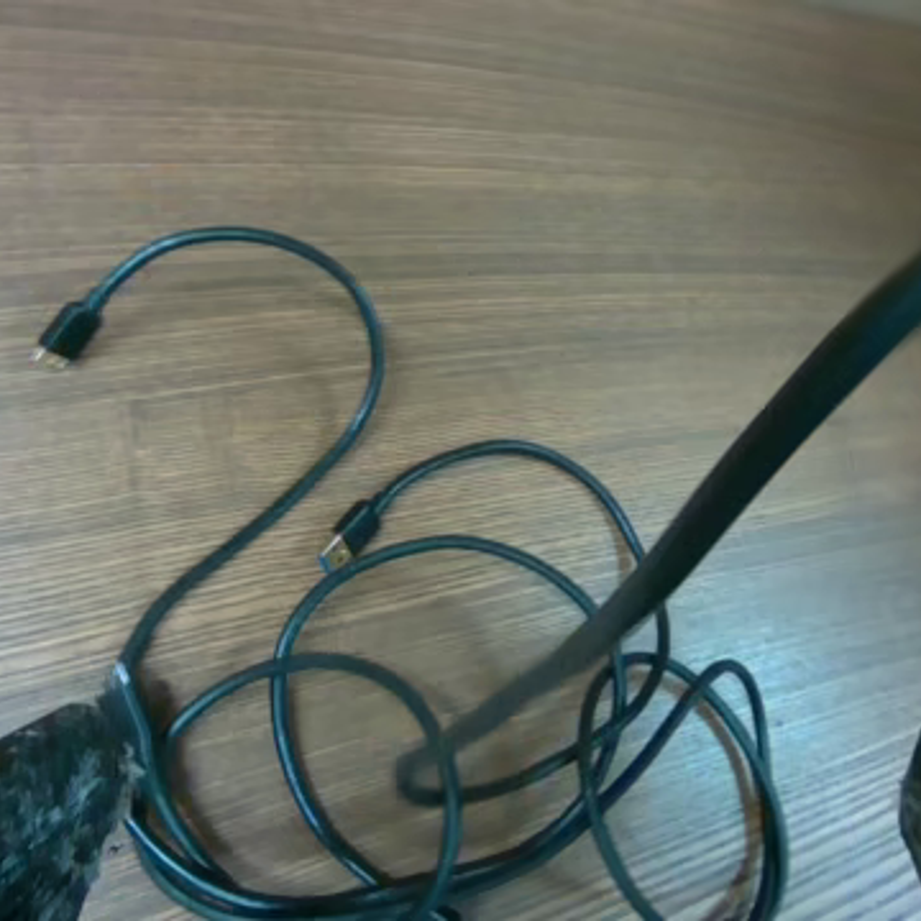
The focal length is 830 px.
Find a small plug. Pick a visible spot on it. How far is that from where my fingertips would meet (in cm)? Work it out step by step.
Where the fingertips would meet: pixel (512, 755), depth ≈ 9.5 cm
Small plug: pixel (72, 328), depth ≈ 31.8 cm
Ahead = object depth − fingertip depth = 31.8 − 9.5 = 22.3 cm
Right of the fingertips ≈ -17.2 cm
Down from the fingertips ≈ -8.5 cm
Distance = √(ahead² + right² + down²) = √(22.3² + (-17.2)² + (-8.5)²) = 29.4 cm
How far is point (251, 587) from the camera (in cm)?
31.8
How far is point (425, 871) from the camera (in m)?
0.31
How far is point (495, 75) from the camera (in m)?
0.47
